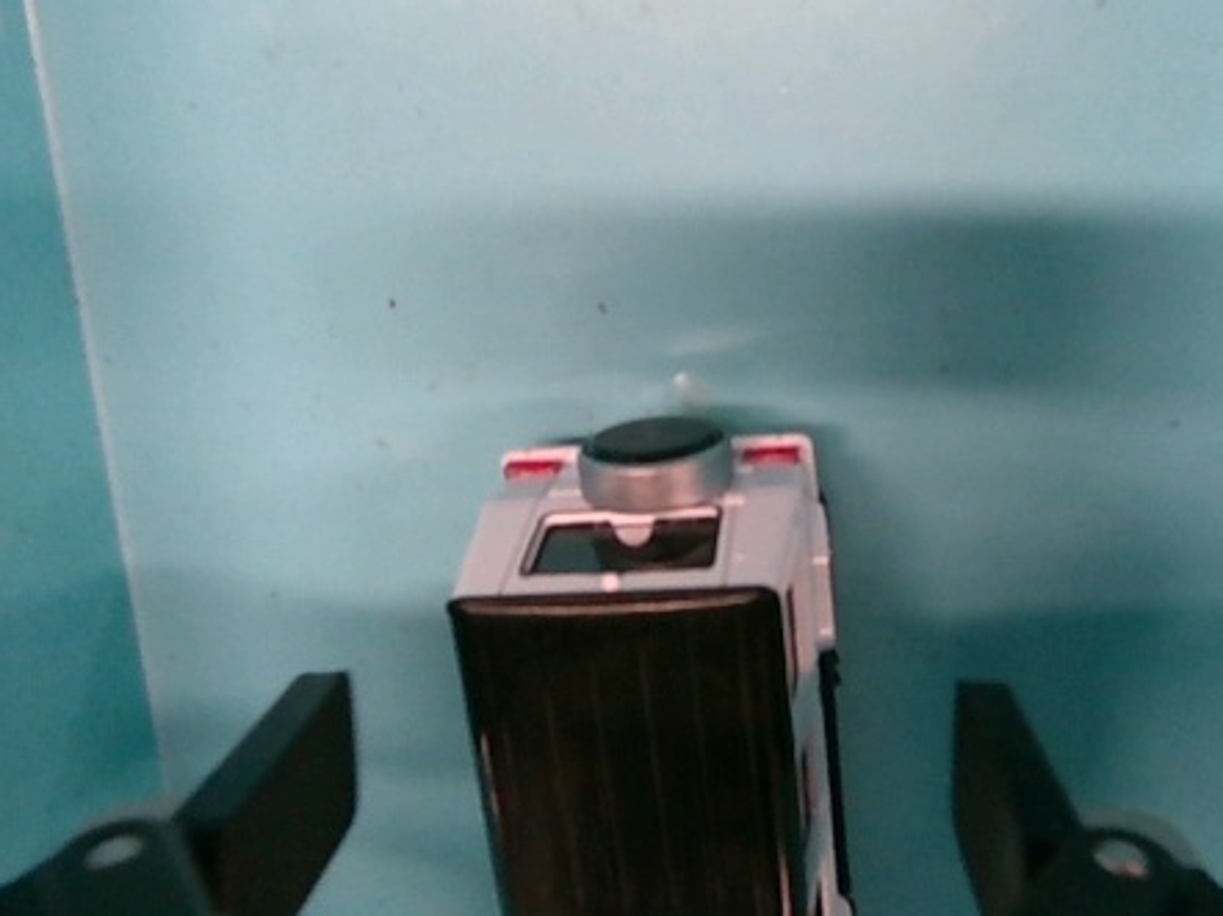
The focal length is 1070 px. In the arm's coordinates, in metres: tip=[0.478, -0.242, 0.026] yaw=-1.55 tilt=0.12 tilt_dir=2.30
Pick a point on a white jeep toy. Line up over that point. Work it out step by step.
White jeep toy: at (659, 748)
Where the gripper would land: (664, 712)
Gap right in the image ≈ 0.003 m
Gap up in the image ≈ 0.011 m (measured parallel to the ground, though from here the point appears below the landing spot)
Image right, in the arm's axes = (cos(yaw), sin(yaw)) = (cos(-1.55), sin(-1.55)) = (0.021, -1.000)
Image up, in the arm's axes = (-sin(yaw), cos(yaw)) = (1.000, 0.021)
Move = gap right × image right + gap up × image up = 0.003 × (0.021, -1.000) + 0.011 × (1.000, 0.021) = (0.011, -0.003) m
Target = tip + move = (0.478, -0.242) + (0.011, -0.003) = (0.489, -0.245) m
Distance to move = √(0.011² + (-0.003)²) = 0.011 m
Already lined up (within 0.02 m)? 0.011 < 0.02, so yes
